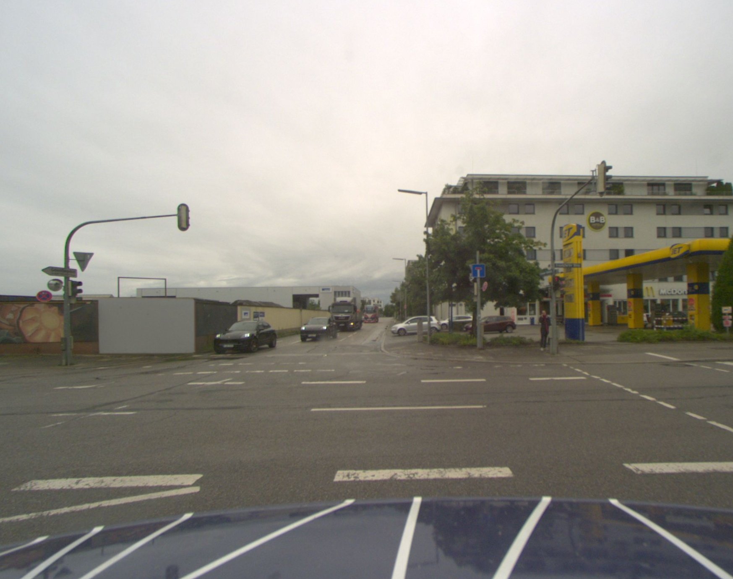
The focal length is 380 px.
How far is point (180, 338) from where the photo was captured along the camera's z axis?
1997 cm

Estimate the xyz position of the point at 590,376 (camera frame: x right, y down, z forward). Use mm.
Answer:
(6463, 2504, 10012)

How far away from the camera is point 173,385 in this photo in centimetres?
1117

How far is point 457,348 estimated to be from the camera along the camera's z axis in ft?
59.1

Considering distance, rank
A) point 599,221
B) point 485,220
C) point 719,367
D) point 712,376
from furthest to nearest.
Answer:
1. point 599,221
2. point 485,220
3. point 719,367
4. point 712,376

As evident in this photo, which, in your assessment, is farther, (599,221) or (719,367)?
(599,221)

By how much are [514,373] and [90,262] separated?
16.0 m

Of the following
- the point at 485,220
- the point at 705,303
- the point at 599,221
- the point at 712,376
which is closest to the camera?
the point at 712,376

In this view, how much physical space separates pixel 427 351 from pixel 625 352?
27.2ft

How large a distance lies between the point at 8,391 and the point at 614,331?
33405 mm

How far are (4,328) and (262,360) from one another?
11.0 metres

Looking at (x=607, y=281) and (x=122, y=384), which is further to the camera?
(x=607, y=281)

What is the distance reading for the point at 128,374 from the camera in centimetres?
1409

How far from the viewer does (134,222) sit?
16.0m

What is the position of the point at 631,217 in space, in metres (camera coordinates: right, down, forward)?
(32.15, -8.74, 42.33)

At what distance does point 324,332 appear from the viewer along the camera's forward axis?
27247 mm

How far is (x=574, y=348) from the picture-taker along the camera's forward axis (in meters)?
16.2

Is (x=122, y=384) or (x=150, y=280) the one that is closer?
(x=122, y=384)

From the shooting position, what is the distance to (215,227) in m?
16.7

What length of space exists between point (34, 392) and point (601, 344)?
21.2 metres

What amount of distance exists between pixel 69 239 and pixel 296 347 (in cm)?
1134

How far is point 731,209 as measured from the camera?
4131 cm

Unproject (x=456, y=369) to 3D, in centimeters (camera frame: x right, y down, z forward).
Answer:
(319, 275, 1263)
